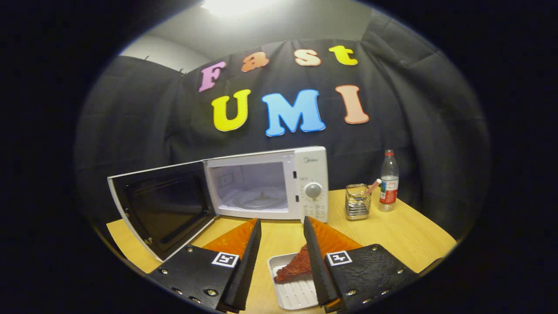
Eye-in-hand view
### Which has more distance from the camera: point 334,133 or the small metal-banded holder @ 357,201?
point 334,133

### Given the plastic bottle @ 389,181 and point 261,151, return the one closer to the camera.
plastic bottle @ 389,181

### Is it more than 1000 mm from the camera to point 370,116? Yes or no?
no

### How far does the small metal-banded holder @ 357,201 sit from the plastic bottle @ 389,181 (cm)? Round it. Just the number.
12

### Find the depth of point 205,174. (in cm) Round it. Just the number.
40

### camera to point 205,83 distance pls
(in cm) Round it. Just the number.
88

